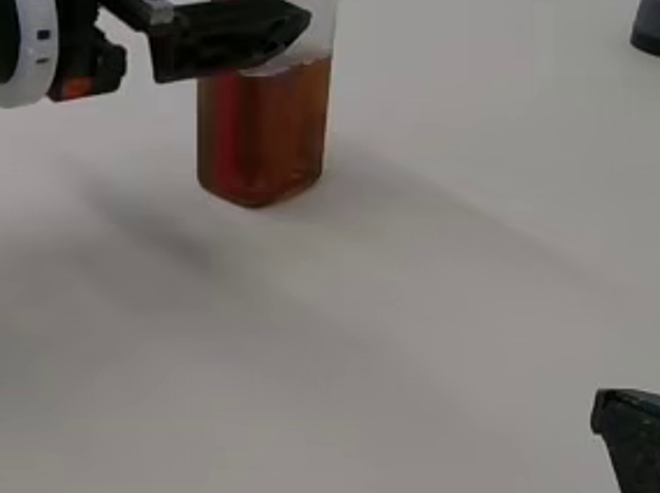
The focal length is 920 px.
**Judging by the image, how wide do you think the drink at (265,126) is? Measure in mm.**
Something like 57 millimeters.

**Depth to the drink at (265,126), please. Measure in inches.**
15 inches.

